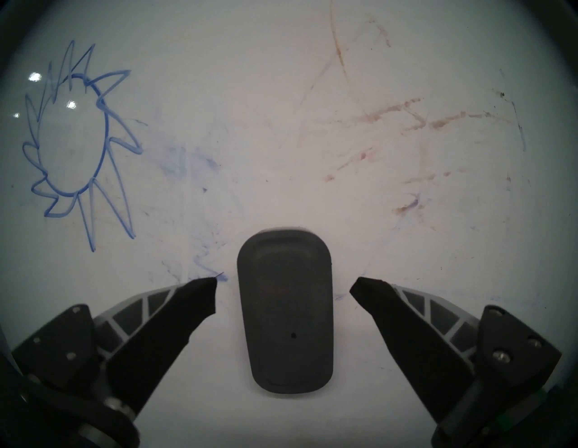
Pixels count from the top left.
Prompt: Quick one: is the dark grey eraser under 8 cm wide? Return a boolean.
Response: true

